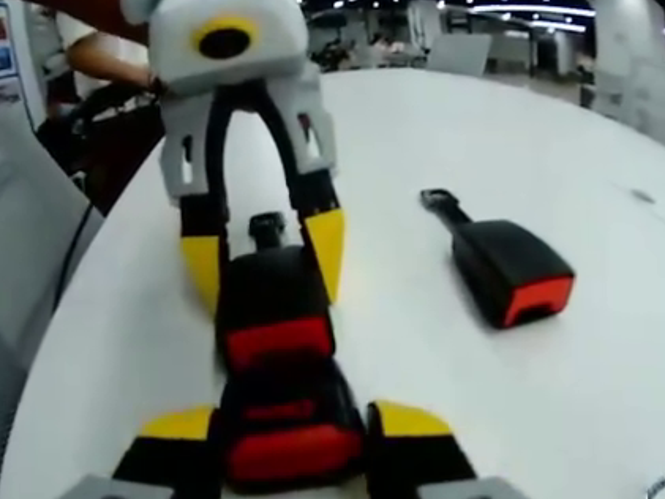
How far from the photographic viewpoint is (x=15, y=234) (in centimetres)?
19.2

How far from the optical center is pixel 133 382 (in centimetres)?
13.7

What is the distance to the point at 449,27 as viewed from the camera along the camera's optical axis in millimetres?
4806

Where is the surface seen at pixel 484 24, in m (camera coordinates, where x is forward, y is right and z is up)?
(4.475, 2.852, 3.956)

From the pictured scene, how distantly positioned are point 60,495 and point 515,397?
0.685 feet

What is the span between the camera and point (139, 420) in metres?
0.119

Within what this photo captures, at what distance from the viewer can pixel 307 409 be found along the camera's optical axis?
0.100 meters

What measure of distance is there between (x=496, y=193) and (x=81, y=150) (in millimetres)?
1239

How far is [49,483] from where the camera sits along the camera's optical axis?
81 mm

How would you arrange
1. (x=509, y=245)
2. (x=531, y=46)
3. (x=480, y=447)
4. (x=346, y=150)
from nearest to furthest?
(x=480, y=447) < (x=509, y=245) < (x=346, y=150) < (x=531, y=46)

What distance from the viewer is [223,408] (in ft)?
0.335

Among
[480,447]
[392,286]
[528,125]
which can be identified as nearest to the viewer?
[480,447]

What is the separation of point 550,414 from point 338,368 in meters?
0.099

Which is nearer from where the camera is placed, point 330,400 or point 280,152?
point 330,400

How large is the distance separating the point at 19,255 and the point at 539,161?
0.565 meters

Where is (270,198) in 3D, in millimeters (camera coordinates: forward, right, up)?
(301, -56, 48)

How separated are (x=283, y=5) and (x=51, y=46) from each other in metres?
2.682

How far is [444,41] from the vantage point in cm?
139.6

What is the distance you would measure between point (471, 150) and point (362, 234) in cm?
24.3

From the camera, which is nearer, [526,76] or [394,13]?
[526,76]

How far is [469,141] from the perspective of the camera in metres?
0.415

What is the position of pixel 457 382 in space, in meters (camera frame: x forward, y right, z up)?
(0.132, 0.057, -0.058)
